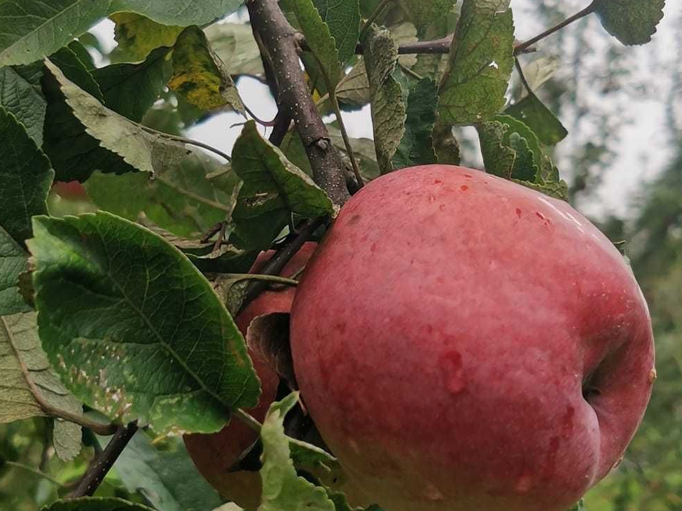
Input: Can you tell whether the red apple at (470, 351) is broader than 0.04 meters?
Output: Yes
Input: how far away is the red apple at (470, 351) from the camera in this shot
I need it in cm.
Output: 27.7
